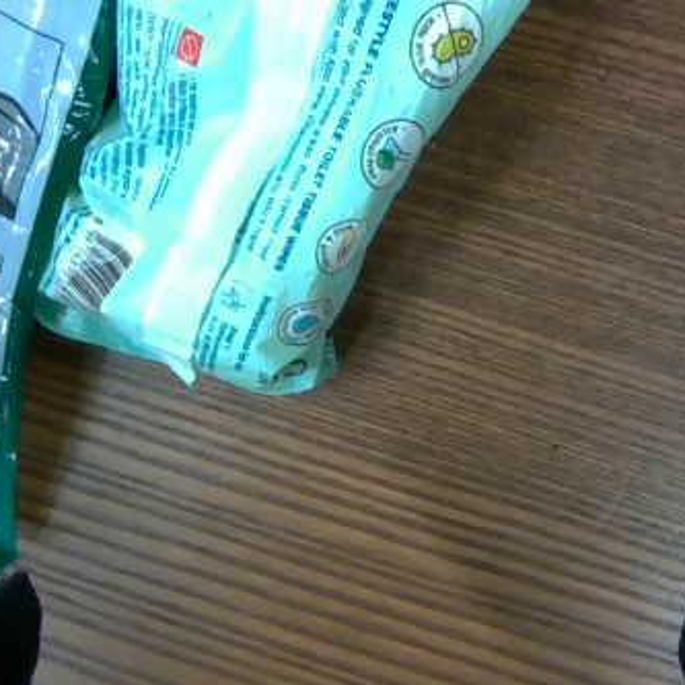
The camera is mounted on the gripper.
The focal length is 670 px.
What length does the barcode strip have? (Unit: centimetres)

Looks like 1.7 centimetres.

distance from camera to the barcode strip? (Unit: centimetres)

About 14.2 centimetres from the camera.

